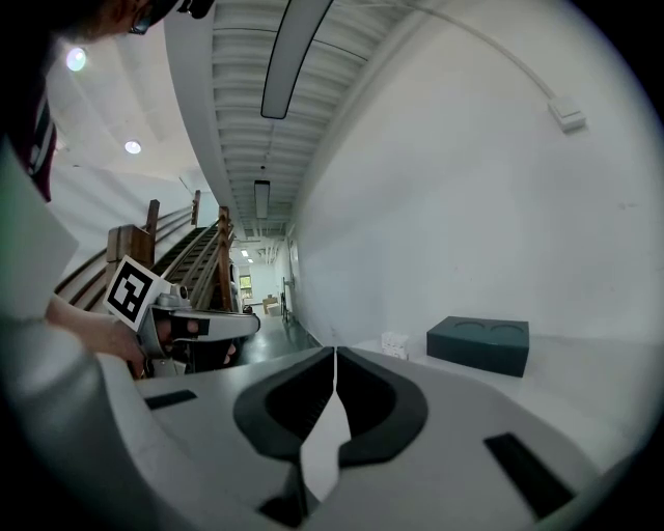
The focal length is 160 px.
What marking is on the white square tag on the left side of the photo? It has a blocky black and white pattern, like a printed marker code.
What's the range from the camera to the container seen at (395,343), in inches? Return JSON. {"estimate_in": 13.3}
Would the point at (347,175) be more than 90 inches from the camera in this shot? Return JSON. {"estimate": false}
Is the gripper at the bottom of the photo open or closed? The gripper looks closed, with its fingertips together.
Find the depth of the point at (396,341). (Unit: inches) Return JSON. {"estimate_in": 13.4}
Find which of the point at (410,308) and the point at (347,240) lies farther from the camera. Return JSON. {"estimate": "point at (347,240)"}
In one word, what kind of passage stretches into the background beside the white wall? Hallway
